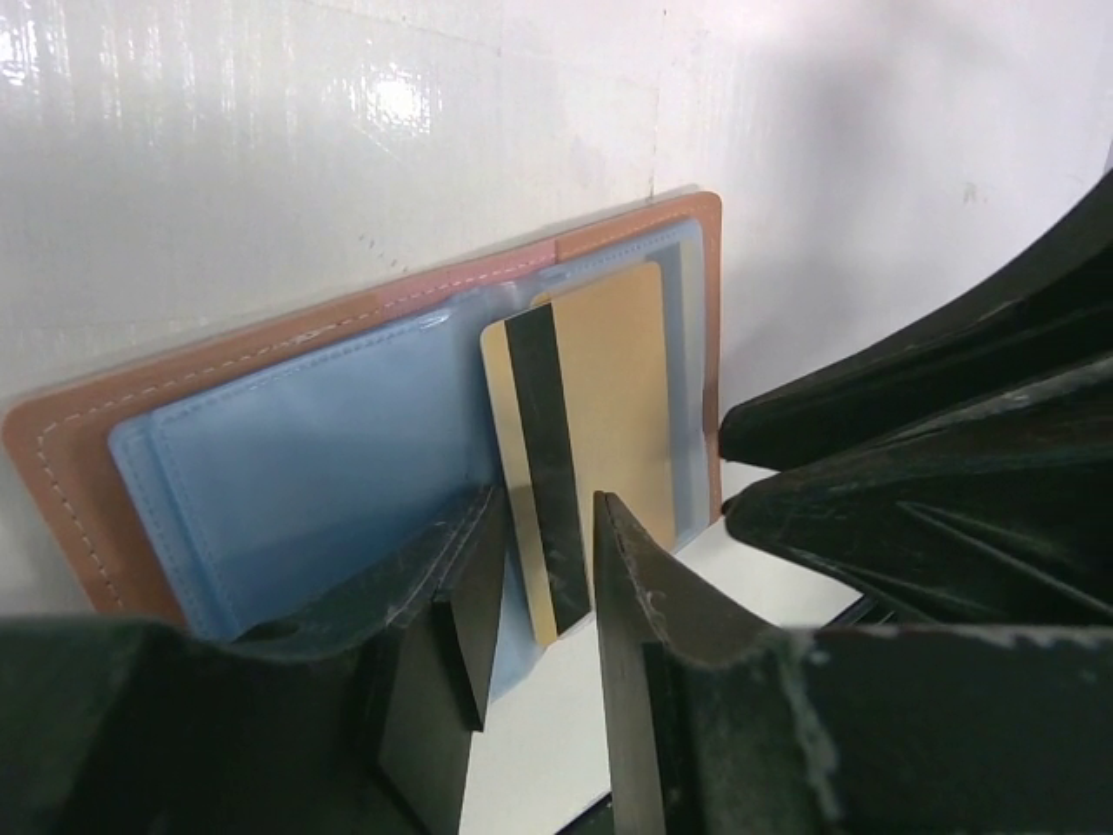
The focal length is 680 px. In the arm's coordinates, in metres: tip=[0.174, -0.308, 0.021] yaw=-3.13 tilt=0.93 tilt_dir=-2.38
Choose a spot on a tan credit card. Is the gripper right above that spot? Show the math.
Tan credit card: at (578, 378)
Spot straight below the gripper: (516, 486)
Error right in the image ≈ 0.019 m
Error up in the image ≈ 0.022 m
Image right, in the arm's axes = (cos(yaw), sin(yaw)) = (cos(-3.13), sin(-3.13)) = (-1.000, -0.012)
Image up, in the arm's axes = (-sin(yaw), cos(yaw)) = (0.012, -1.000)
Move = error right * image right + error up * image up = 0.019 * (-1.000, -0.012) + 0.022 * (0.012, -1.000) = (-0.019, -0.022) m
Goal = tip + move = (0.174, -0.308) + (-0.019, -0.022) = (0.155, -0.330) m
Length of the move = sqrt((-0.019)^2 + (-0.022)^2) = 0.029 m
Lined up (within 0.02 m)? 0.029 >= 0.02, so no
